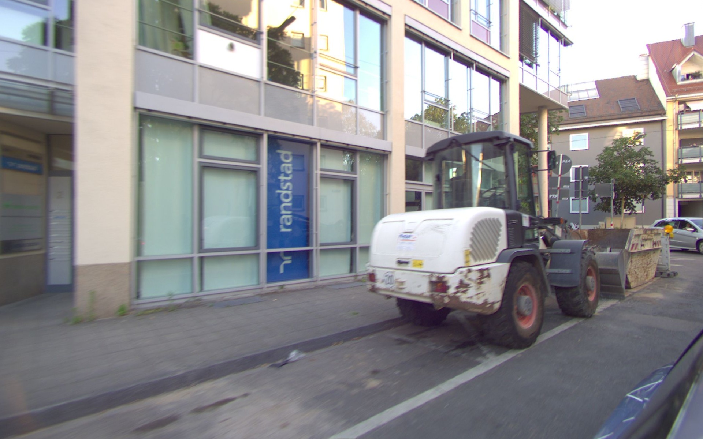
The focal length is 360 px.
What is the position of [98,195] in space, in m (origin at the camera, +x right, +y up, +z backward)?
(-3.60, 0.27, -5.26)

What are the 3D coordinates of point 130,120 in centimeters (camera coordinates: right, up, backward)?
(-328, 137, -551)

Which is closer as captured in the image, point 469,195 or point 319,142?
point 469,195

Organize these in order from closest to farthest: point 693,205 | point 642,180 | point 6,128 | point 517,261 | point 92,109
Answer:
point 517,261 < point 92,109 < point 6,128 < point 642,180 < point 693,205

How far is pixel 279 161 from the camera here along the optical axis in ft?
24.9

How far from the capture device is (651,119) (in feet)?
104

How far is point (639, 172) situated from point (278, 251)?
33327 millimetres

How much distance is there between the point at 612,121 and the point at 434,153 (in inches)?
1415

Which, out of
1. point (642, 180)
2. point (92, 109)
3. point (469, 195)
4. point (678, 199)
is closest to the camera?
point (469, 195)

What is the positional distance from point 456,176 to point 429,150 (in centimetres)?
67

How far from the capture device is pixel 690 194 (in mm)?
30379

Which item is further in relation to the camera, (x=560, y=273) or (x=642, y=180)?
(x=642, y=180)

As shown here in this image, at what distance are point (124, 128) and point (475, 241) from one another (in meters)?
5.19

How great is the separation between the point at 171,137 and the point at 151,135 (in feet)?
1.00

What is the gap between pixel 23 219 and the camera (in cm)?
631

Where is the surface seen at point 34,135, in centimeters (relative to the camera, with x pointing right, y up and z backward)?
(-565, 139, -659)

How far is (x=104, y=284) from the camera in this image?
17.3ft

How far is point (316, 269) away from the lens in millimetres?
7881

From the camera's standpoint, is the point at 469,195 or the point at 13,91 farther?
the point at 13,91

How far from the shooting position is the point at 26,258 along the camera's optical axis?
6.40 metres

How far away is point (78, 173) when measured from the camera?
5.10 m

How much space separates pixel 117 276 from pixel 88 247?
562 mm

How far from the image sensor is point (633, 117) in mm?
31927
